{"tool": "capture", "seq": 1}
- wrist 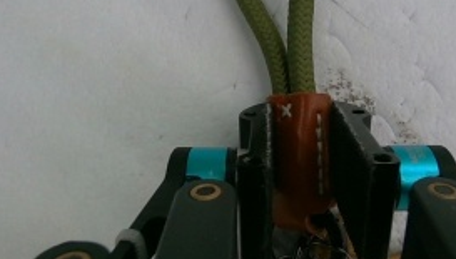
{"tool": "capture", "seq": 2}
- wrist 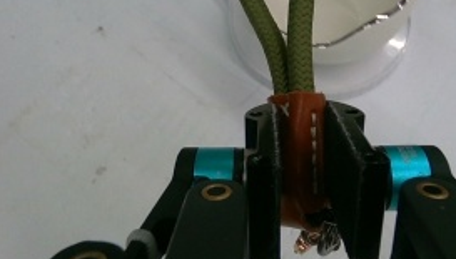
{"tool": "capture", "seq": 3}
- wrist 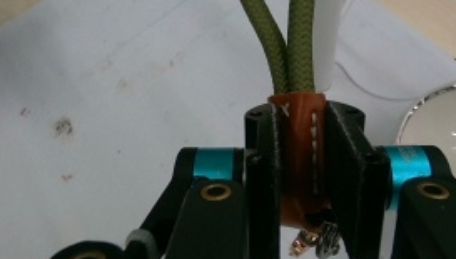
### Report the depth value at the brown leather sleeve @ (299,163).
It's 9.9 cm away.

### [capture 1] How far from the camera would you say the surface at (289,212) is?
9.1 cm from the camera.

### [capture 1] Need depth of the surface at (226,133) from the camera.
About 11.6 cm from the camera.

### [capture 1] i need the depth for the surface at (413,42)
It's roughly 11.3 cm from the lens.

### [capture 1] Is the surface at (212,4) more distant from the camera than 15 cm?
no

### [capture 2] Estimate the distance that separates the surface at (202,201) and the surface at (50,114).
Straight line: 31.2 cm.

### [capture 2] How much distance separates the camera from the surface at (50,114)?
Maybe 34.0 cm.

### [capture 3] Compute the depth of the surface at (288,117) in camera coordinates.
The depth is 10.3 cm.

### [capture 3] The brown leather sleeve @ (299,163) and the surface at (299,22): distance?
Close to 4.0 cm.

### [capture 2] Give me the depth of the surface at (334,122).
Maybe 9.2 cm.

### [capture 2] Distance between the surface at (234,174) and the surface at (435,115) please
27.4 cm or so.

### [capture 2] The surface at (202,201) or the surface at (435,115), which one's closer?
The surface at (202,201) is closest.

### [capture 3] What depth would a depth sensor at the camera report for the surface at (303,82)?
I'd estimate 10.5 cm.

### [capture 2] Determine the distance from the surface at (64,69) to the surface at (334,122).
It comes to 32.4 cm.

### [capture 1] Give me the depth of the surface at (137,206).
That's 11.7 cm.

